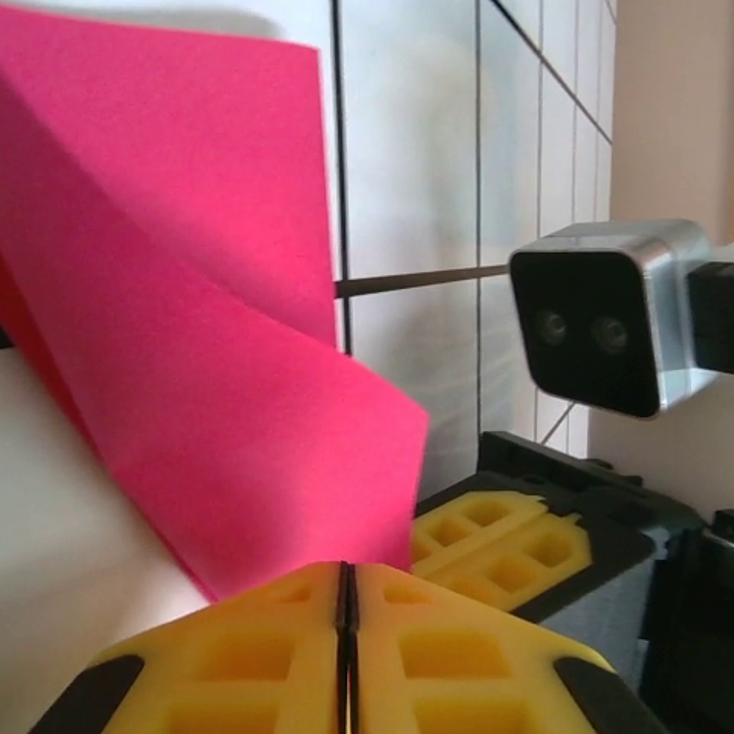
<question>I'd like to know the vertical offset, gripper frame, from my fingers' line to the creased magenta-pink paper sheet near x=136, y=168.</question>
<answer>0.060 m up</answer>
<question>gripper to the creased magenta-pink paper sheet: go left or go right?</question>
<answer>Left</answer>
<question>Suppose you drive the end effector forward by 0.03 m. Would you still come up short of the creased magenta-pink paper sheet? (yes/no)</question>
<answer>No</answer>
